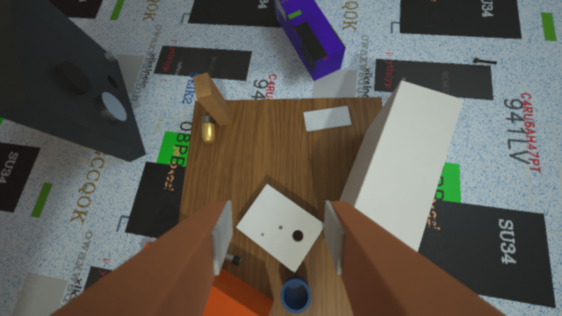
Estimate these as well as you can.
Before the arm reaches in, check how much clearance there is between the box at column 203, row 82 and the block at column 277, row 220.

115mm.

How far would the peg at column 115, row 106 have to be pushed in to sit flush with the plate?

13mm.

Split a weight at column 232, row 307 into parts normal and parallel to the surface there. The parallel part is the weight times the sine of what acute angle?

0°.

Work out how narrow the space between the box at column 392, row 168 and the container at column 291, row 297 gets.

50mm.

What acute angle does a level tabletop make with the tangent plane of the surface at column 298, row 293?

0°.

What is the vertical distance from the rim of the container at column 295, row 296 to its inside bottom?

24mm.

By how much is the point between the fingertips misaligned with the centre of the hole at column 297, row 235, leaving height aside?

18mm.

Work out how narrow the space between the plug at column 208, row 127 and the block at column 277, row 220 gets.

107mm.

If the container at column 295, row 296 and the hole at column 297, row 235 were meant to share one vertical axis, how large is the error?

64mm.

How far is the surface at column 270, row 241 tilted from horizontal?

0°.

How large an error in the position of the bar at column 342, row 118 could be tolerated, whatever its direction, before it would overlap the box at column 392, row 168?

23mm.

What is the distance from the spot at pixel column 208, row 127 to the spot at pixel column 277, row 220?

167mm.

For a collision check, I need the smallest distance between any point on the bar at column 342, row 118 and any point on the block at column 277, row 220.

97mm.

